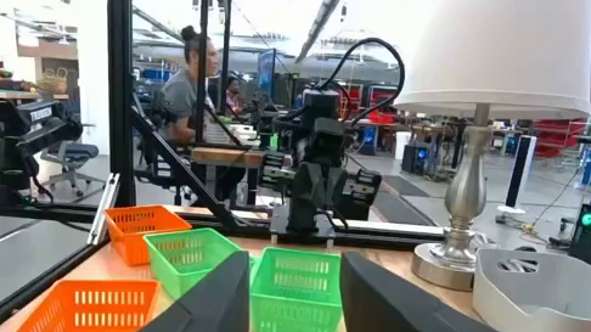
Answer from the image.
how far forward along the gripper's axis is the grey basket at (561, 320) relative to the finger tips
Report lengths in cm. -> approximately 23.2 cm
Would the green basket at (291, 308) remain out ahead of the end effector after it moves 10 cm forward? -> yes
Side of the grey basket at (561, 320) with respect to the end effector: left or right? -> right
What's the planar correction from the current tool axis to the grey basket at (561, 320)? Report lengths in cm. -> right 28.9 cm, down 18.7 cm
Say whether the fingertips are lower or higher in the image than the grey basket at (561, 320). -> higher
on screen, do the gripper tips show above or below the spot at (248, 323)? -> above
